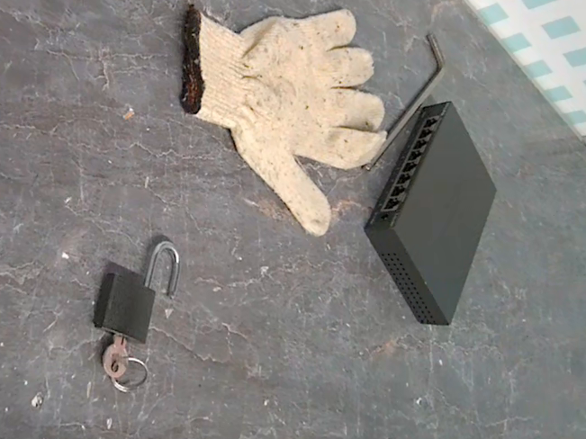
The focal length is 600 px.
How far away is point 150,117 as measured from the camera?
0.358m

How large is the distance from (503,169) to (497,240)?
0.256 feet

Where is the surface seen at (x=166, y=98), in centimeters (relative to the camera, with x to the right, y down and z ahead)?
(-7.8, -7.1, 37.0)

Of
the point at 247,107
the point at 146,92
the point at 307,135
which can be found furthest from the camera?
the point at 307,135

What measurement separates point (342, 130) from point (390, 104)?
3.77 inches

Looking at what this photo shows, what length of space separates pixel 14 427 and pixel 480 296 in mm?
489

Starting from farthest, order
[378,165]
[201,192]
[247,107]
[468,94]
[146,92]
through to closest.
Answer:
[468,94] > [378,165] > [247,107] > [201,192] > [146,92]

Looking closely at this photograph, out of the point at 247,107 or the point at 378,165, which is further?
the point at 378,165

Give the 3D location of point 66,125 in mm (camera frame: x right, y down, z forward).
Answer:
(-122, -47, 309)

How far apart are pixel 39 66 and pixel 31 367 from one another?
0.148m

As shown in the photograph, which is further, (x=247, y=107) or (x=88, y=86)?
(x=247, y=107)

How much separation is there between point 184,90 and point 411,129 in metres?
0.276

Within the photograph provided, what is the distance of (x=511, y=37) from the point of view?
2.747 ft

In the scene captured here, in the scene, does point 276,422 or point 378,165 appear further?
point 378,165

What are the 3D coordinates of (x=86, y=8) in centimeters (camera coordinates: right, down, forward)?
(-11.6, -11.4, 32.5)

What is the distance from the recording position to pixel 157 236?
355 mm

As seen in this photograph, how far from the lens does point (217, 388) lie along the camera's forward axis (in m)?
0.385

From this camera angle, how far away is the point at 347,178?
516 mm

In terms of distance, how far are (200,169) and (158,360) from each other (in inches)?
4.48

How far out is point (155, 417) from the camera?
345 mm

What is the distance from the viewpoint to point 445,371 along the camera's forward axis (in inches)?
23.55

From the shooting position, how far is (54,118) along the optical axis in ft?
0.994

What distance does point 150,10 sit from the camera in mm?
365
